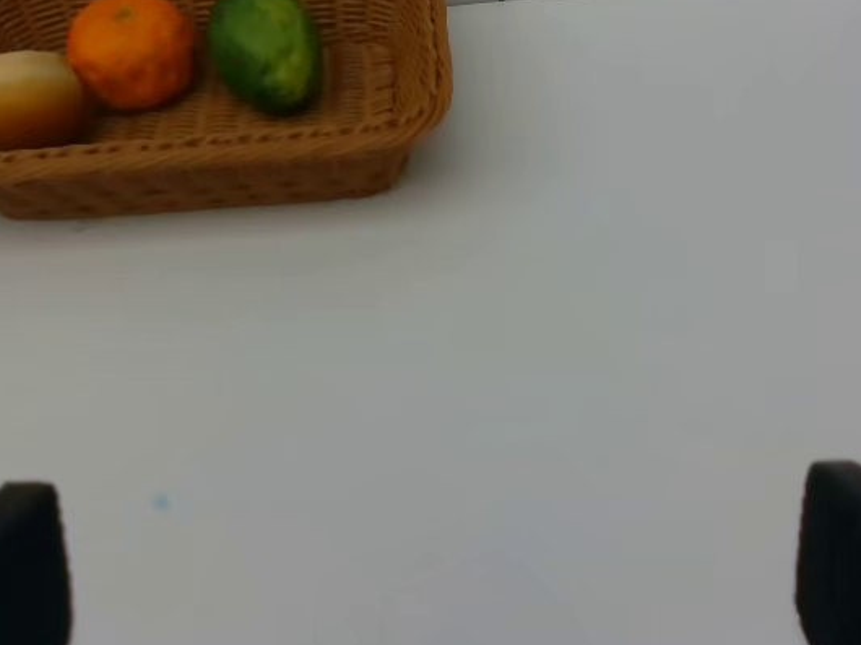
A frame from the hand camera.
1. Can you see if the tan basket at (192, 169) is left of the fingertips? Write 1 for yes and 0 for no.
1
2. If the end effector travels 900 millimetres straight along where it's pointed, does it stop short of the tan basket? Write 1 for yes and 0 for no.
0
